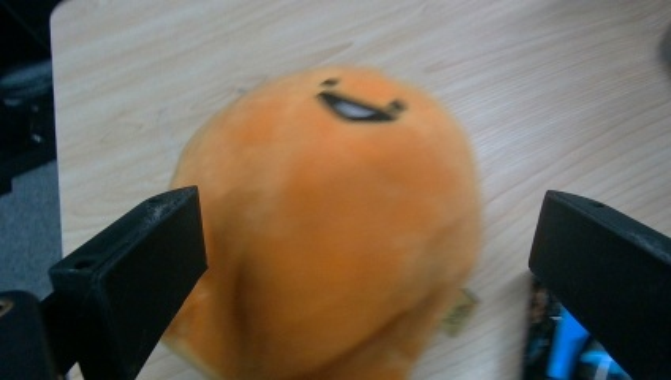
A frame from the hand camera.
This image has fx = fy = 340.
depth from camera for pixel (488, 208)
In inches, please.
roughly 7.9 in
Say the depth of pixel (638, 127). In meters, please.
roughly 0.213 m
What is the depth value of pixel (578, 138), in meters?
roughly 0.214 m
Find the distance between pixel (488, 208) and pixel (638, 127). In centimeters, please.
roughly 11.2 cm
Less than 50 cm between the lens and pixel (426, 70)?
yes
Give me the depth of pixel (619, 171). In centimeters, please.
roughly 20.1 cm
